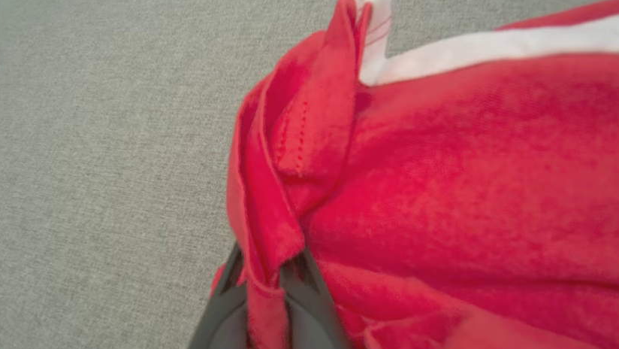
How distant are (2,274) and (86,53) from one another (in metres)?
0.155

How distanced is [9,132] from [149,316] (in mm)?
180

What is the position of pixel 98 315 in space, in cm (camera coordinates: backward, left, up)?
(-13.9, 8.8, -5.9)

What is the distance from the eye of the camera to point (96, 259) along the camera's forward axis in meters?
0.152

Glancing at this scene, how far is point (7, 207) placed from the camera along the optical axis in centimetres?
18.5

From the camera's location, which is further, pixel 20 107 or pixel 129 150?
pixel 20 107

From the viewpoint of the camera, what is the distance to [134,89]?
203mm

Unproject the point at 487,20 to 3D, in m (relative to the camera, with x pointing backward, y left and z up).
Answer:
(-0.177, -0.076, 0.066)

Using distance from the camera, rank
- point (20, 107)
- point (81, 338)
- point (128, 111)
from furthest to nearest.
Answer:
point (20, 107) → point (128, 111) → point (81, 338)

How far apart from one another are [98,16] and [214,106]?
16.0cm

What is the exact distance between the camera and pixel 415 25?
184 millimetres

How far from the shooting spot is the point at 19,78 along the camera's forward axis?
24.7 cm

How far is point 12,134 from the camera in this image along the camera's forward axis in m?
0.217

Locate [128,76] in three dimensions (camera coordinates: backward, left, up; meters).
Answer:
(-0.211, 0.107, 0.059)

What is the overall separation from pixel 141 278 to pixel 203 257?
0.029 metres

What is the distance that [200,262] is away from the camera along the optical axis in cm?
14.2

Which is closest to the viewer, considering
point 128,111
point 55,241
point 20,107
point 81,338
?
point 81,338

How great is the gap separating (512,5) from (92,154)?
0.214m

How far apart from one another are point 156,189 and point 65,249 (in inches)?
2.13

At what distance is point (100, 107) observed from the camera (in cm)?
20.4

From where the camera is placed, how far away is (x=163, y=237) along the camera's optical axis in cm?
15.0

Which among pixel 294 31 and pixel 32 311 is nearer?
pixel 32 311
